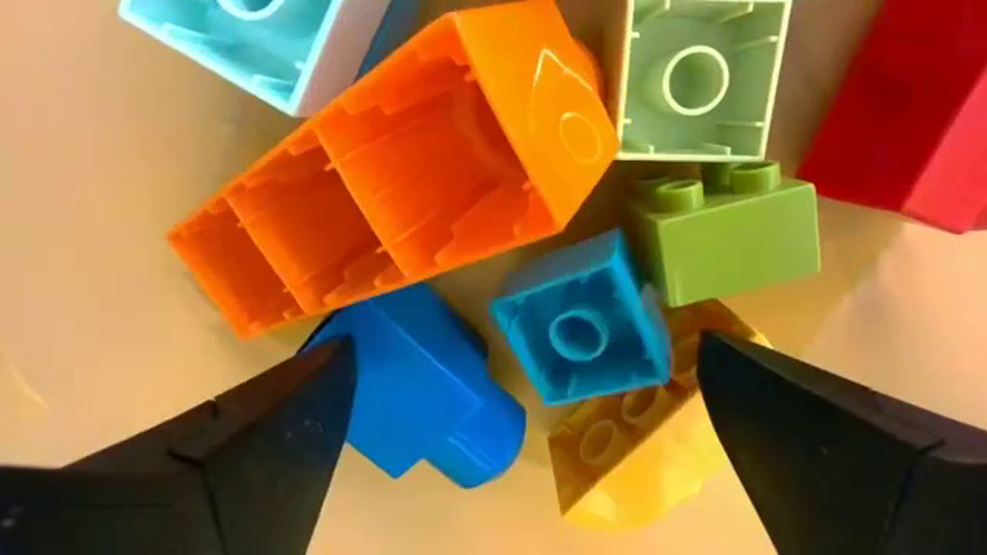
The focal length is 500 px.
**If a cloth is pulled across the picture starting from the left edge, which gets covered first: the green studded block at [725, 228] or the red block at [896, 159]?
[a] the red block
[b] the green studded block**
b

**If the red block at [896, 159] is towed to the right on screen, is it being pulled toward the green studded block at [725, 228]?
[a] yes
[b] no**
b

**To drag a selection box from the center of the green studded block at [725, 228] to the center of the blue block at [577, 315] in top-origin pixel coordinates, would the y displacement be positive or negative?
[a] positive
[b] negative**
a

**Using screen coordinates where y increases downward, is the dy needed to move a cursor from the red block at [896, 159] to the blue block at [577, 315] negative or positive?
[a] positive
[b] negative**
a

